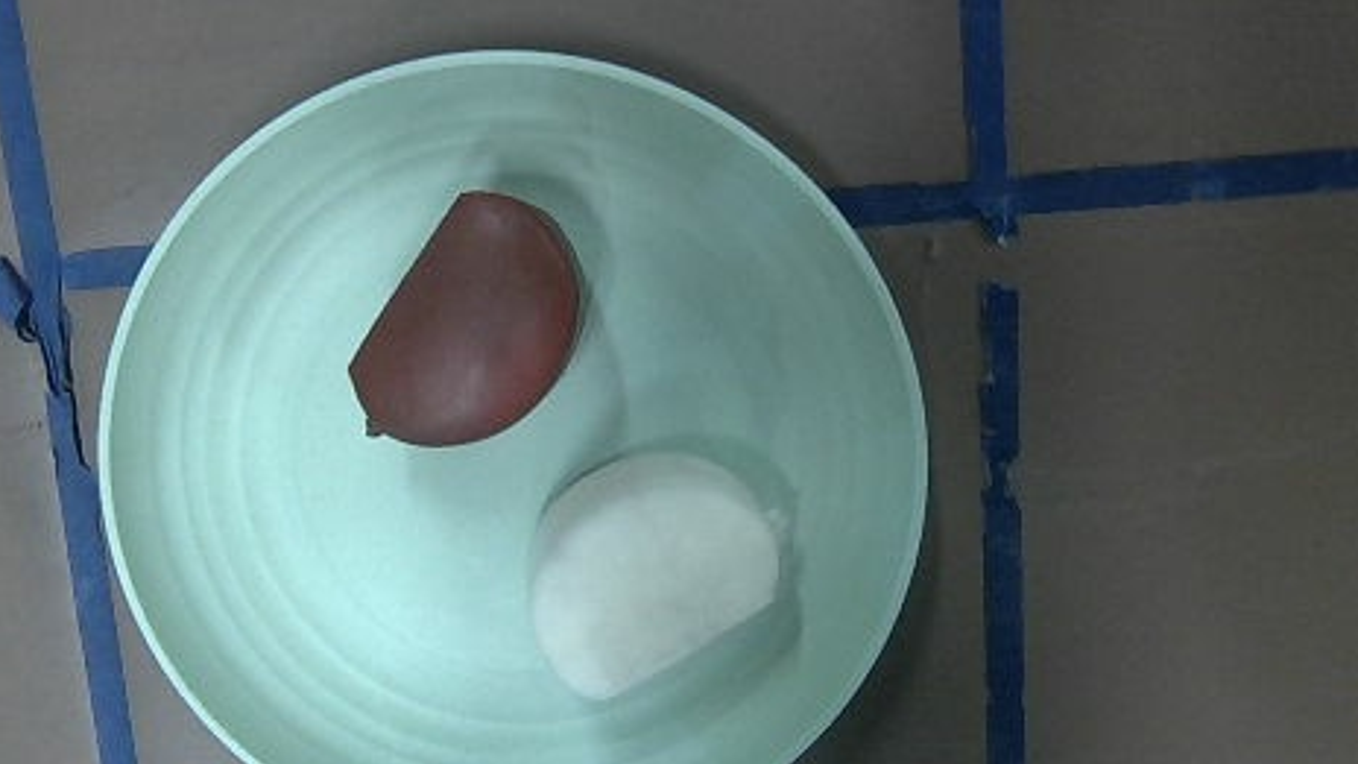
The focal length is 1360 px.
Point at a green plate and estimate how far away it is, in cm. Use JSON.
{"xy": [326, 578], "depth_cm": 35.4}
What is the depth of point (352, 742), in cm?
35.5
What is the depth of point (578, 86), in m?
0.31
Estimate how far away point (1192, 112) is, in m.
0.33
